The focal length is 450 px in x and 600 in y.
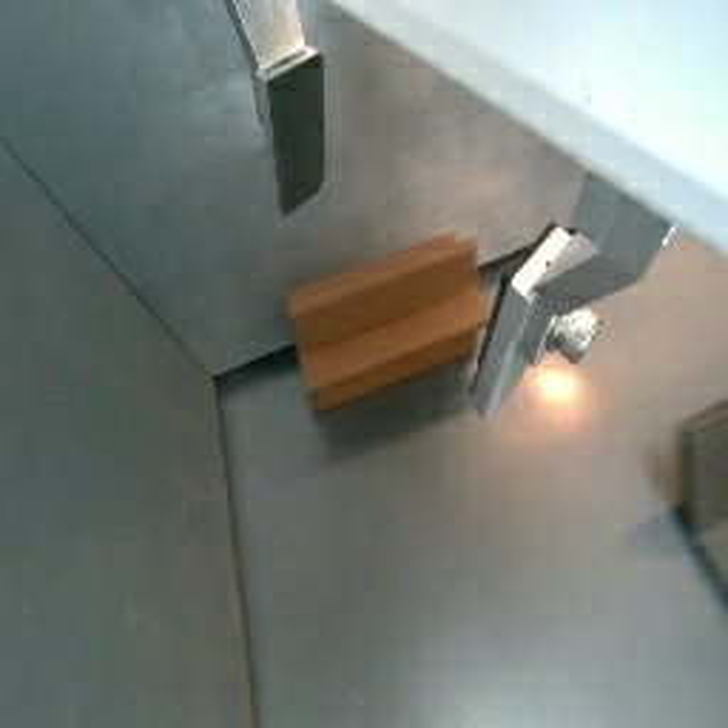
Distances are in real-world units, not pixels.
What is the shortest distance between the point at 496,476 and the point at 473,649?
65 millimetres

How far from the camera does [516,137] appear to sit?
27.4 centimetres

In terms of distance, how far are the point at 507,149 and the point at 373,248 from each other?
0.096 meters

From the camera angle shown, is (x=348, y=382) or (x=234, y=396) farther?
(x=234, y=396)

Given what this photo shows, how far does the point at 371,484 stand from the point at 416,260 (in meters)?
0.090

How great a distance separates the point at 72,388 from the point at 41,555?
59 millimetres

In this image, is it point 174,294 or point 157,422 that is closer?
point 157,422

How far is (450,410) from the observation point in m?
0.247

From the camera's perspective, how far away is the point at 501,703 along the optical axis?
184 millimetres

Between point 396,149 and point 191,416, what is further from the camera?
point 396,149

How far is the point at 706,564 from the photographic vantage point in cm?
20.1

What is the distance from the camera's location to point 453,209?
27.2 cm

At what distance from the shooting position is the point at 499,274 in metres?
0.287

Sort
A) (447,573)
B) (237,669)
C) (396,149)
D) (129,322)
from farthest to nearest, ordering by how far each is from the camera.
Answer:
(396,149) > (129,322) > (447,573) > (237,669)

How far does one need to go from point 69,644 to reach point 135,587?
1.05 inches

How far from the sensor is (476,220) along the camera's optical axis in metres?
0.275

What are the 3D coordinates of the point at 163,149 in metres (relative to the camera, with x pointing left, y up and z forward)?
(0.105, 0.090, 0.243)

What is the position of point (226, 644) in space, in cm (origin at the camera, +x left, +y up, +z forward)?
(5.5, -8.9, 18.9)

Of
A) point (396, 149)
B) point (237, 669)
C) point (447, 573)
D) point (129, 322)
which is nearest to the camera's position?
point (237, 669)

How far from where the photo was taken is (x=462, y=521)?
220mm

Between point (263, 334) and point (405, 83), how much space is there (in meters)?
0.138

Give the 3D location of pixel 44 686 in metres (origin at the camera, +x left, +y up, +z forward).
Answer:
(0.098, -0.076, 0.140)

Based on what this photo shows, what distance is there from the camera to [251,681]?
196 mm
